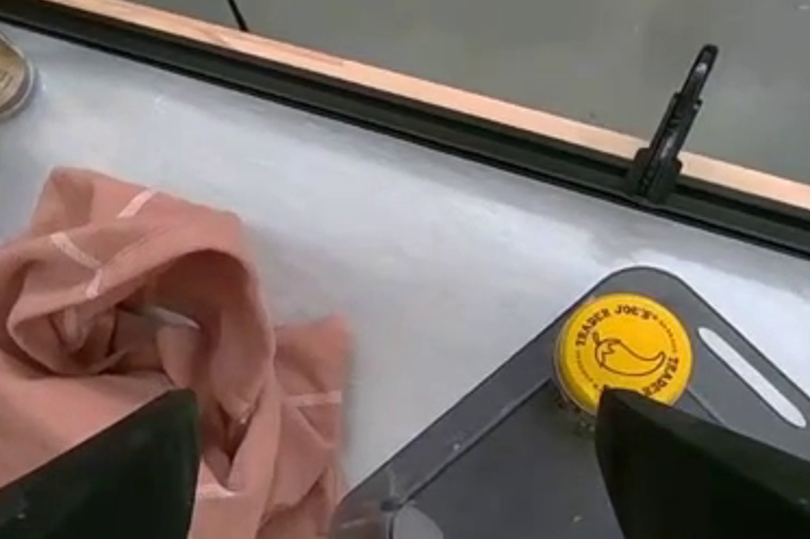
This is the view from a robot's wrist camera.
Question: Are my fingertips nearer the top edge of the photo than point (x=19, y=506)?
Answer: Yes.

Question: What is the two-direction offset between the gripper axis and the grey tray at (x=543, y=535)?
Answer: Right: 9.4 cm, down: 18.8 cm.

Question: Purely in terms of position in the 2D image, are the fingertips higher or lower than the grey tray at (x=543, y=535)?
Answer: Higher.

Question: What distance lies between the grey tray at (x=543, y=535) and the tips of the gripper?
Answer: About 29.2 cm.

